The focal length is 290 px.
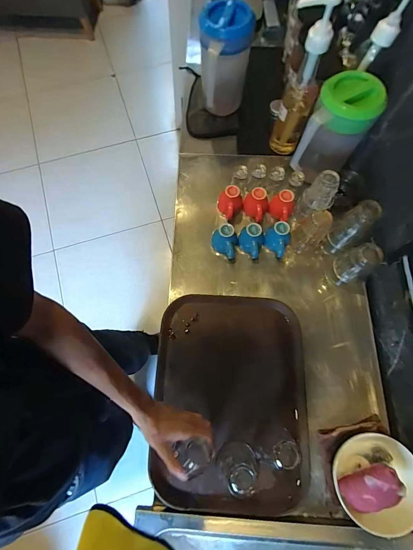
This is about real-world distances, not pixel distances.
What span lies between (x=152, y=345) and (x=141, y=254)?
1.675 feet

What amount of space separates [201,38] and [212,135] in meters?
0.23

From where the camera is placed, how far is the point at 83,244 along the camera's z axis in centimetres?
154.9

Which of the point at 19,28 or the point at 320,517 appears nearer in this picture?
the point at 320,517

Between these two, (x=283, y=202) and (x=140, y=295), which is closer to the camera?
(x=283, y=202)

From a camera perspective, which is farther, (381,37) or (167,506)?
(381,37)

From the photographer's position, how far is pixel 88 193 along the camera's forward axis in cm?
180.9

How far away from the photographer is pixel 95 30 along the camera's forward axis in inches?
78.25

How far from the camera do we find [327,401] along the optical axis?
0.63m

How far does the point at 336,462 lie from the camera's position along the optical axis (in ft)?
1.78

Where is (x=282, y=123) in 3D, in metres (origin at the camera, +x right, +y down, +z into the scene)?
(0.191, -0.387, 0.755)

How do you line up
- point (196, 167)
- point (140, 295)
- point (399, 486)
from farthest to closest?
point (140, 295) > point (196, 167) > point (399, 486)

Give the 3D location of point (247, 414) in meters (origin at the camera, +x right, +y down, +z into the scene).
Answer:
(0.083, 0.287, 0.601)

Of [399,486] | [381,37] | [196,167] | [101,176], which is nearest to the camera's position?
[399,486]

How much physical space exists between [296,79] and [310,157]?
175 millimetres

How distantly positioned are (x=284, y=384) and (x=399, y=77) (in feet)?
2.20

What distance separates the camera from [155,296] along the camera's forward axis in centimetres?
152.6

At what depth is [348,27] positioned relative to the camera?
2.390ft

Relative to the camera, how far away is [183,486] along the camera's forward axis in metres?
0.54

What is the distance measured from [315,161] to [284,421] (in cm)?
61.8

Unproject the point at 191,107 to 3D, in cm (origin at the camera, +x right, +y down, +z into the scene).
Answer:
(-4.9, -50.2, 87.0)

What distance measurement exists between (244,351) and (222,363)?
5.6 cm

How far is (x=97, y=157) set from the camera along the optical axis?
1.85m
